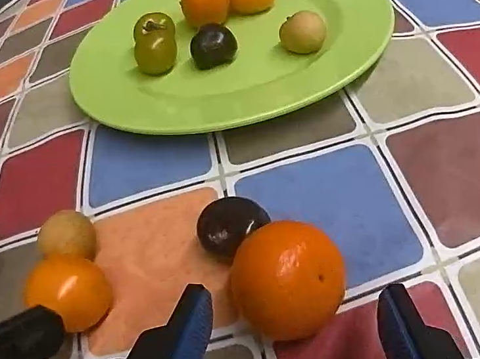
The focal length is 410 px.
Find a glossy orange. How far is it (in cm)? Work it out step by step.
Location: (287, 272)
Edges: (246, 237), (329, 320)
Size in pixels = √((329 - 246)² + (320 - 237)²) = 117 px
Actual size ≈ 3.8 cm
Distance = focal length × actual size / size in pixels = 410 × 3.8 / 117 = 13.3 cm
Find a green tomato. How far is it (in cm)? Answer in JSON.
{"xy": [155, 50], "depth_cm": 22.9}
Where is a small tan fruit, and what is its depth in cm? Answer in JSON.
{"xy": [67, 233], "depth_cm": 15.2}
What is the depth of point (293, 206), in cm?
17.8
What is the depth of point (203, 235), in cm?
15.4
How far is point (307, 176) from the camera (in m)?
0.19
